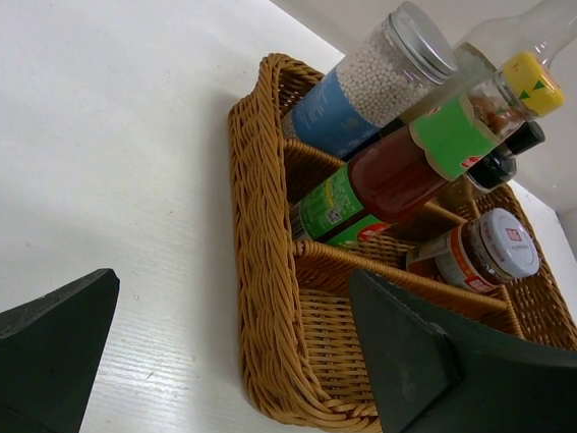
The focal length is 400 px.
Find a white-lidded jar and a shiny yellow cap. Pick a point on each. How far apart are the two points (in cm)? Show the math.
White-lidded jar: at (487, 253), depth ≈ 32.2 cm
Shiny yellow cap: at (528, 77), depth ≈ 18.6 cm
Offset in the image plane ≈ 11.1 cm
Depth offset = 32.2 - 18.6 = 13.6 cm
Distance = √(offset in the image plane² + depth offset²) = √(11.1² + 13.6²) = 17.6 cm
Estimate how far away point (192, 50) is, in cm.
37.7
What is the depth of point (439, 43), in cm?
26.0
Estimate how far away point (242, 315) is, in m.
0.266
